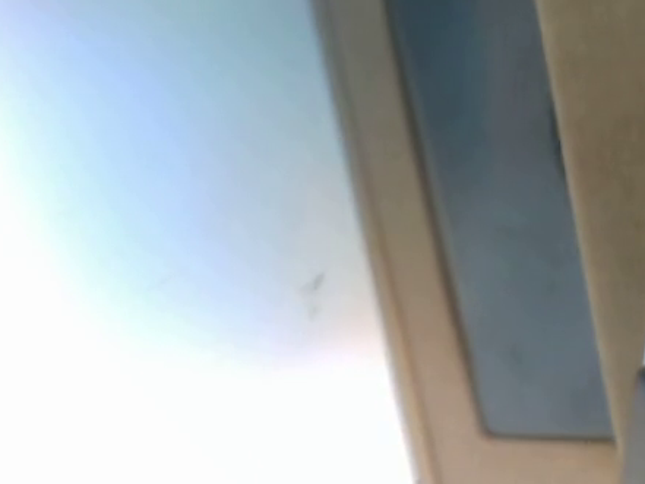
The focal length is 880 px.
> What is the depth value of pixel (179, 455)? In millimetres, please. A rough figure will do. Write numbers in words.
Two hundred sixty-eight millimetres.
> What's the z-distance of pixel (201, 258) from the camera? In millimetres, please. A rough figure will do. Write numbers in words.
Two hundred eighty-four millimetres.
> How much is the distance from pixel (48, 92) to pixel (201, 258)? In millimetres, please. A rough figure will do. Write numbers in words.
Sixty-nine millimetres.
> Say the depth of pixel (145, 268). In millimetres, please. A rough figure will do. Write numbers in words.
Two hundred sixty-six millimetres.
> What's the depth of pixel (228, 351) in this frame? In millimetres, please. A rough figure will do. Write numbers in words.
Two hundred ninety millimetres.
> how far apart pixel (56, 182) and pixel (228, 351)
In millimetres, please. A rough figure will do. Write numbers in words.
Eighty millimetres.
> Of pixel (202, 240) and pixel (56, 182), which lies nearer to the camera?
Pixel (56, 182).
